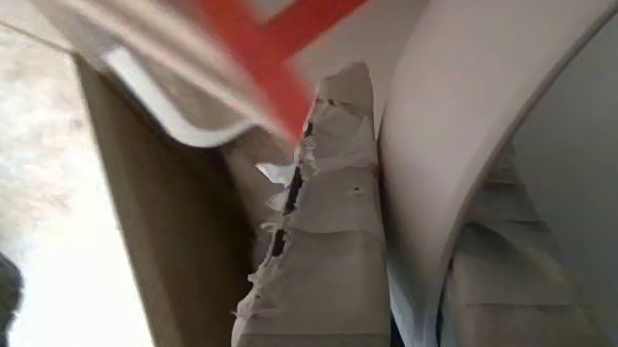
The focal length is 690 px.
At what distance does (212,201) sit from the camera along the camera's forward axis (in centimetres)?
58.7

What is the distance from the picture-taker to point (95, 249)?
0.791m

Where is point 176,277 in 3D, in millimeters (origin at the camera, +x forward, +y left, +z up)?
(387, 73, -57)

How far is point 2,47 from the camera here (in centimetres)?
61.9

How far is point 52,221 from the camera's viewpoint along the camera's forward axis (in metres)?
0.747

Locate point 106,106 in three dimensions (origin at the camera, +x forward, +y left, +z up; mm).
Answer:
(503, 146, 48)

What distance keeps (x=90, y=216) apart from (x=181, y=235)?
1.154ft

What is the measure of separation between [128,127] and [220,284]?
14.6cm

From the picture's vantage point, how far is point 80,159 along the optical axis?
71.7cm

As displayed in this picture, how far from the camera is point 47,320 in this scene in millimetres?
822

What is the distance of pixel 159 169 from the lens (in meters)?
0.509

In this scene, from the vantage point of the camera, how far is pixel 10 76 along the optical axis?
2.092 ft

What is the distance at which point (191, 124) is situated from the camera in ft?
1.260

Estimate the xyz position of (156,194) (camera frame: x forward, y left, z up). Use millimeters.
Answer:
(462, 101, -13)
